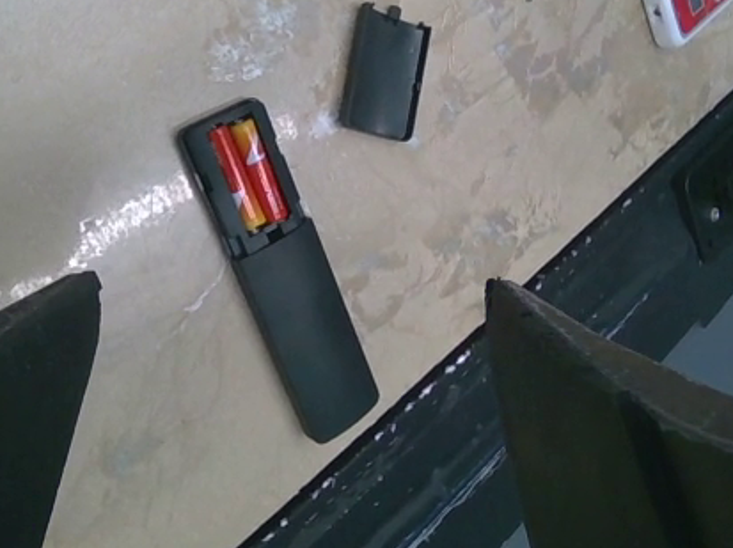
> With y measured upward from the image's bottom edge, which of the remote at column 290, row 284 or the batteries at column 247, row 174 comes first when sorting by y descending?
The batteries.
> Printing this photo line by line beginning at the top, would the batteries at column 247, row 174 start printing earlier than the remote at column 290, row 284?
Yes.
